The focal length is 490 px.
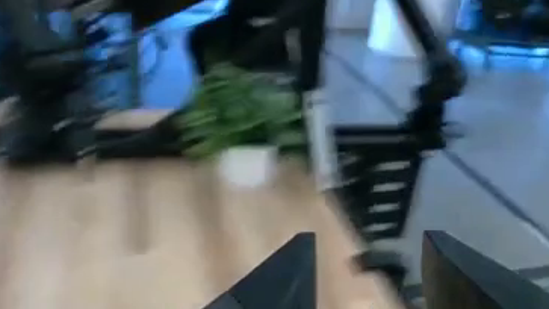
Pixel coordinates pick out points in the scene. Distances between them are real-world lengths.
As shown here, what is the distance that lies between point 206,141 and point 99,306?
0.786 feet

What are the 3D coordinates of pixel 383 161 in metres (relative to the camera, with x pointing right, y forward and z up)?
(0.205, 0.898, -0.013)

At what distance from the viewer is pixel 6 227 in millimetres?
581

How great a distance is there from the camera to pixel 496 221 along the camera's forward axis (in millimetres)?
2308

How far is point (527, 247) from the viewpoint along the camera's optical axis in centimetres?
212.7

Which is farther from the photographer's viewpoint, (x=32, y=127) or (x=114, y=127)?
(x=114, y=127)

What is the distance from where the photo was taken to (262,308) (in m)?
0.069

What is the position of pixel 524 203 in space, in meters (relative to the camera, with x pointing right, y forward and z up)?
(1.319, 2.448, -0.259)

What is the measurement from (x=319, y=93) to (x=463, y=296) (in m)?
0.683

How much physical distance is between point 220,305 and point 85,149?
2.295 feet

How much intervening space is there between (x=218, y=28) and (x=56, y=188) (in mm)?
307

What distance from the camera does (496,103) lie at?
3.944 metres

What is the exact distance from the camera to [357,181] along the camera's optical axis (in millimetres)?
893

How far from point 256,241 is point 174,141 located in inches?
9.98

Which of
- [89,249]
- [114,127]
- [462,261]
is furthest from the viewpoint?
[114,127]

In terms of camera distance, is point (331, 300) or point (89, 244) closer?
point (331, 300)

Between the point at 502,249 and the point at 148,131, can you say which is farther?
the point at 502,249

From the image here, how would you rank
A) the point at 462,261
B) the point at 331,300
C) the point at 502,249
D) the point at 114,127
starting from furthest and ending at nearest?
the point at 502,249 → the point at 114,127 → the point at 331,300 → the point at 462,261

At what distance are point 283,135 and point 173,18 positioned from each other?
0.258 meters

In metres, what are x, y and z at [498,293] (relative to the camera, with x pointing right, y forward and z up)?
(0.034, 0.071, -0.021)

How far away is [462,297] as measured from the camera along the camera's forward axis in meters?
0.078

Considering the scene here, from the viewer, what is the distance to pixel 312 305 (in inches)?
3.57

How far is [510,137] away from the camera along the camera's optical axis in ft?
10.816
